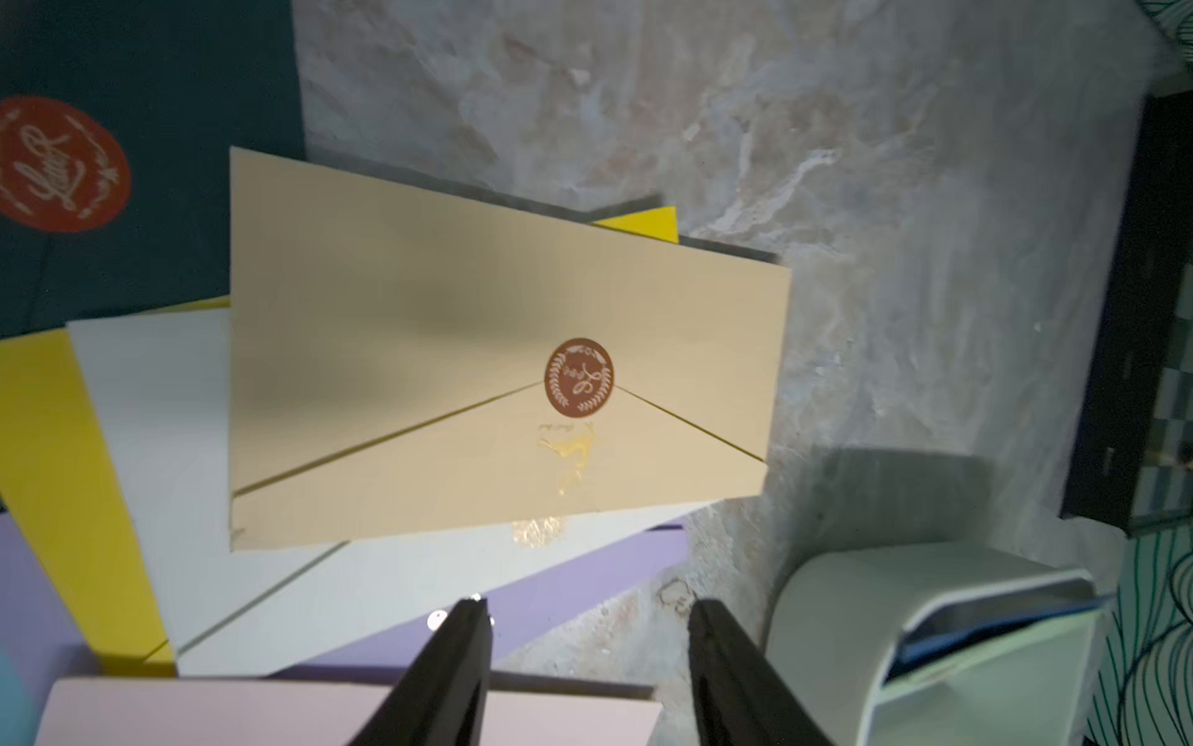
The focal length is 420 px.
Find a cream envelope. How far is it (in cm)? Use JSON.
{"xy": [486, 363], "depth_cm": 15.8}
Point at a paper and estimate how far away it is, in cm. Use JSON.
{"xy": [101, 710], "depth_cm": 12.7}
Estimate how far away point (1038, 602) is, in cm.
22.8
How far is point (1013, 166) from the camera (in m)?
0.29
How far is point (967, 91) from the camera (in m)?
0.26
